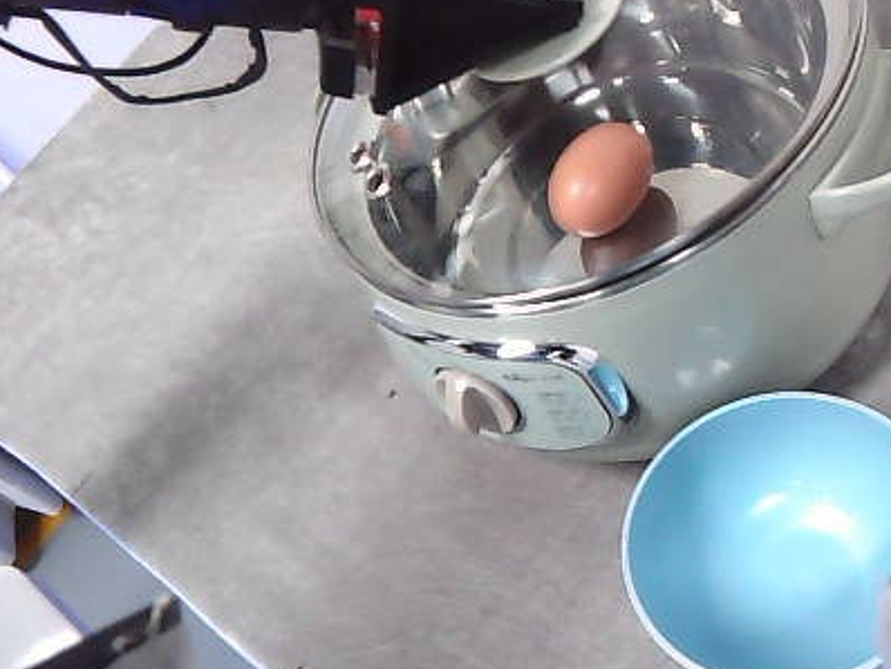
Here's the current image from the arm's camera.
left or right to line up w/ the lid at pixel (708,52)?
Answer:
Easy: right.
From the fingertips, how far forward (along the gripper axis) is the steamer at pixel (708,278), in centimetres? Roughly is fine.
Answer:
It's 24 centimetres.
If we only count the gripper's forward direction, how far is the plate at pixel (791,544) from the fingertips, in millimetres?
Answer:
252 millimetres from the fingertips.
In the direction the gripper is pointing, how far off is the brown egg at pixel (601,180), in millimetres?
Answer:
Around 349 millimetres forward.
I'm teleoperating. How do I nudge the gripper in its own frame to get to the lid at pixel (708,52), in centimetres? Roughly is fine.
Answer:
The gripper should go 8 centimetres to the right, 7 centimetres up and 38 centimetres forward.
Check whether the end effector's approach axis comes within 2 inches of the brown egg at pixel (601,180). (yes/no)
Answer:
yes
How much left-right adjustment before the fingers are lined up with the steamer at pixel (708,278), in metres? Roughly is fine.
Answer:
0.06 metres to the right, more or less.
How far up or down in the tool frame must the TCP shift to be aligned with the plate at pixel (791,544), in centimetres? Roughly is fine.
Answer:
Move 12 centimetres down.
